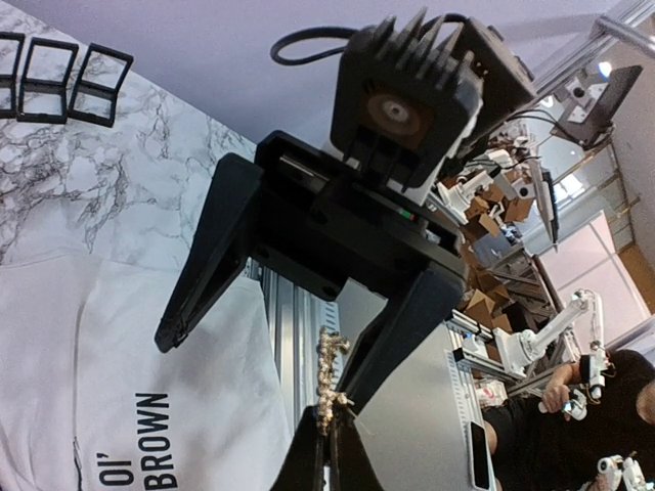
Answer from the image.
what's the real distance the surface at (202,298) to the surface at (309,311)
Round it. Answer: 37 cm
Checking: how far is the surface at (58,20) from my camera right now? Round it. Answer: 44 cm
Ranking the surface at (113,434) and the surface at (309,311) by distance from the camera, which comes out farther? Answer: the surface at (309,311)
